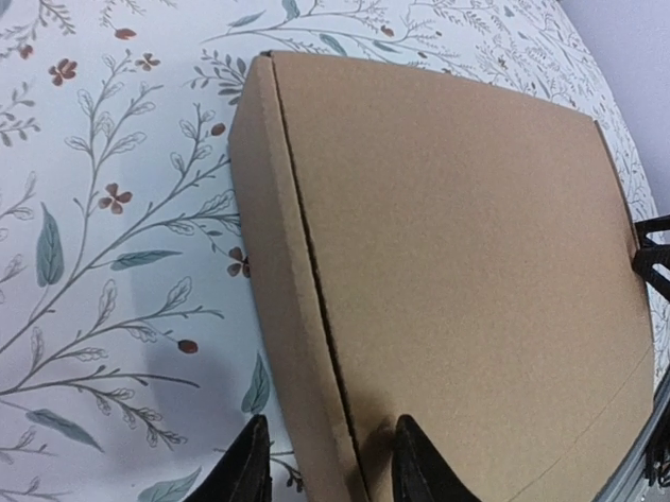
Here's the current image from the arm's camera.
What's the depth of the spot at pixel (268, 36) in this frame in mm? 183
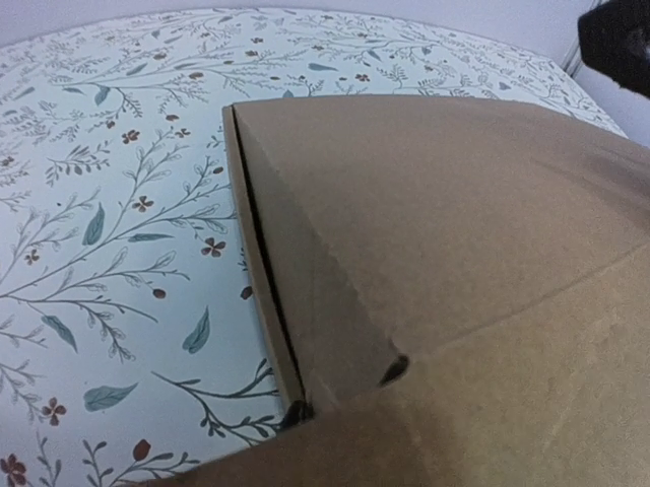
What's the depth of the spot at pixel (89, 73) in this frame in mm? 301
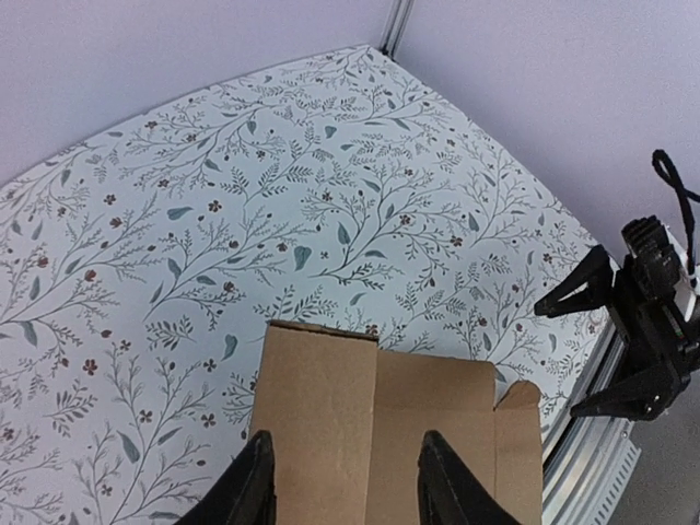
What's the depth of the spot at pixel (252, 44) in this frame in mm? 544
